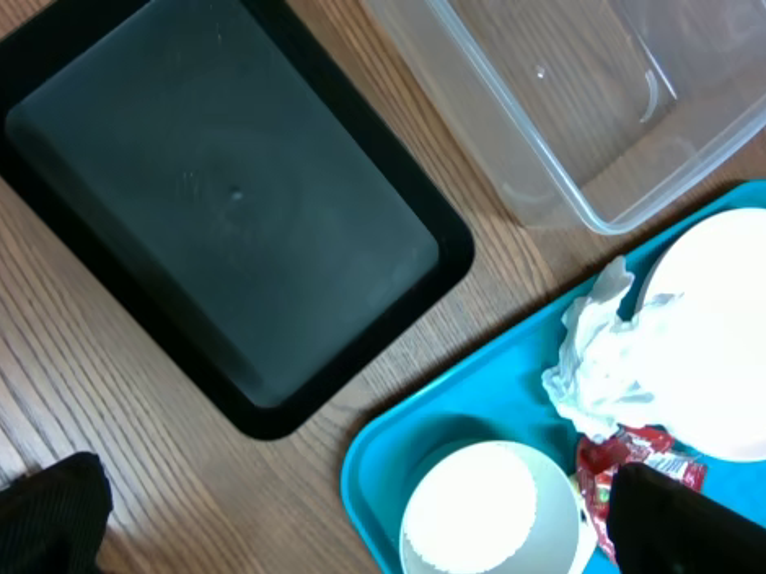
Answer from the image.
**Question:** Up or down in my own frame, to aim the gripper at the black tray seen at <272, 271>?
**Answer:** Down.

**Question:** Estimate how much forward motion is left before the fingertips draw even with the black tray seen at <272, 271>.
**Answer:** 25.0 centimeters.

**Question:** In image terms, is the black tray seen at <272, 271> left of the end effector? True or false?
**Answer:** True.

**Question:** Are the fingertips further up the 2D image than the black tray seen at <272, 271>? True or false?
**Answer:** False.

